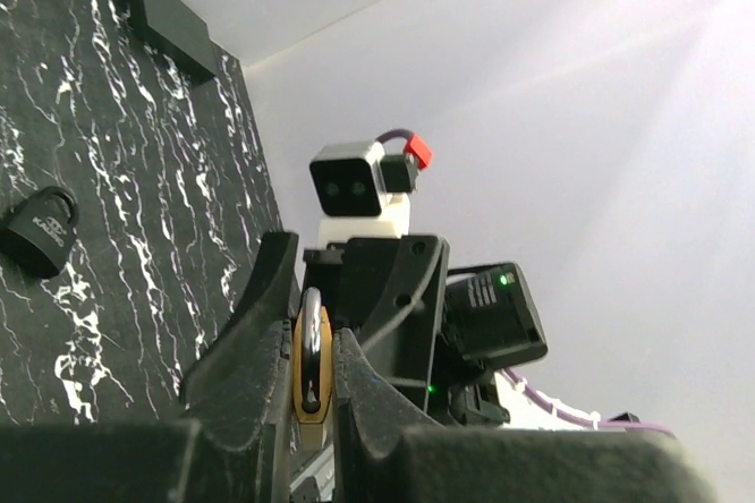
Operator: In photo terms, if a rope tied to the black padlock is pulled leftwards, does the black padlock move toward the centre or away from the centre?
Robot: away from the centre
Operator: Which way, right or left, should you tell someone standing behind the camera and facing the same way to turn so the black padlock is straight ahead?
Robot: left
